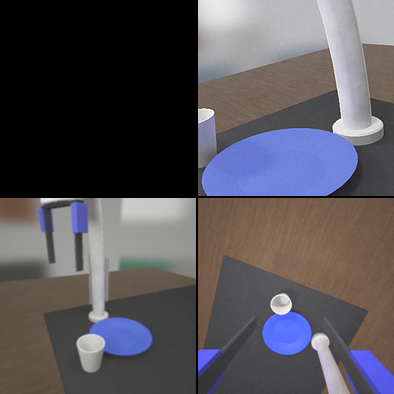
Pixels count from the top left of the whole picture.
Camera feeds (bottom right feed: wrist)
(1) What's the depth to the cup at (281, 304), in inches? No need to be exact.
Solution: Around 18 in.
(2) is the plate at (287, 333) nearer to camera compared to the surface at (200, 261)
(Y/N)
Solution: Y.
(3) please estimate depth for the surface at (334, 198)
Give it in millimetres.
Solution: Around 1142 mm.
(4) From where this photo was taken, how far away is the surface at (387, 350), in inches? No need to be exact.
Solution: Around 64 in.
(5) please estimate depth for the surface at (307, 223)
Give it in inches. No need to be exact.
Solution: Around 47 in.
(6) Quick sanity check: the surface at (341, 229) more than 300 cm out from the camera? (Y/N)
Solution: N.
